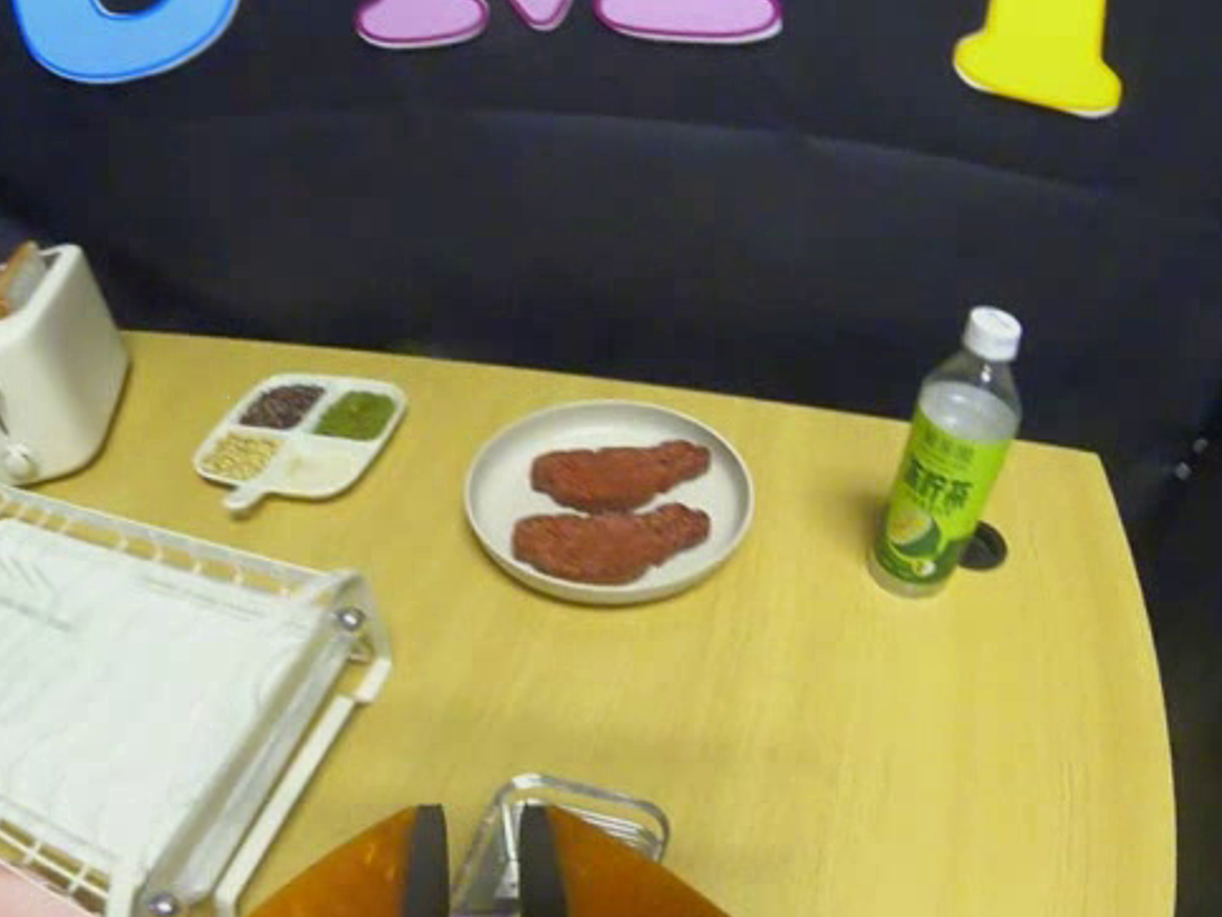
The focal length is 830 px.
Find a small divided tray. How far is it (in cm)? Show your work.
Pixel: (301, 435)
Edges: (196, 454), (400, 420)
Apparent size = sqrt((400 - 196)^2 + (454 - 420)^2) = 207 px
Physical size: about 17.4 cm
Depth = focal length * physical size / apparent size = 830 * 17.4 / 207 = 69.8 cm
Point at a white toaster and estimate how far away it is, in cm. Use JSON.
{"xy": [23, 367], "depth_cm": 58.8}
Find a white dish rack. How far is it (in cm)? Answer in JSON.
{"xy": [69, 685], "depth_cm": 47.8}
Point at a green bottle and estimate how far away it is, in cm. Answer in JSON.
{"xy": [948, 461], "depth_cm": 41.9}
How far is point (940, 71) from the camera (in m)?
0.495
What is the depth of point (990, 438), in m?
0.402
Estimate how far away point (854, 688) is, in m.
0.443
